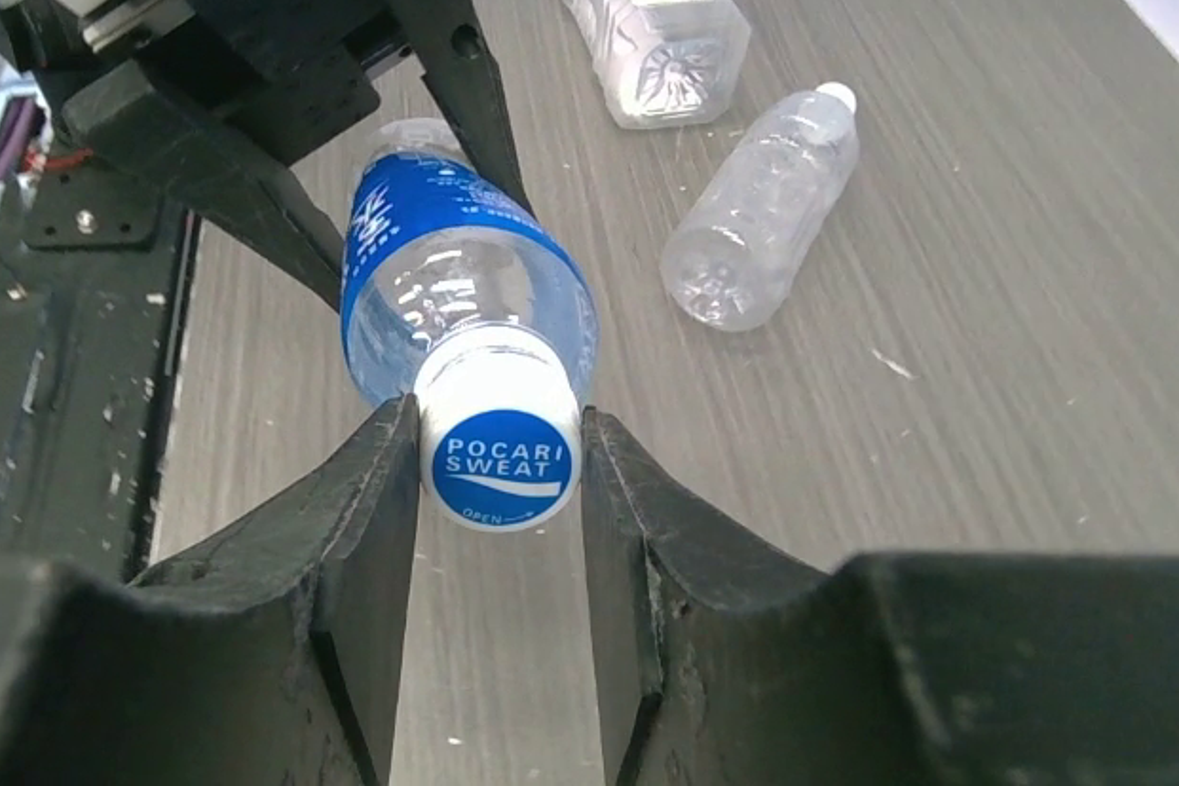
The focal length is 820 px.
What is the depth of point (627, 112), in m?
0.52
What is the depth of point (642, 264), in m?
0.47
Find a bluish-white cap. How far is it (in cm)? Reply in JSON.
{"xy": [502, 414], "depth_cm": 13.8}
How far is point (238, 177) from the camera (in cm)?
21.1
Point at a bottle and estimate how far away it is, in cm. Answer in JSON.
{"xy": [467, 306], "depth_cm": 17.0}
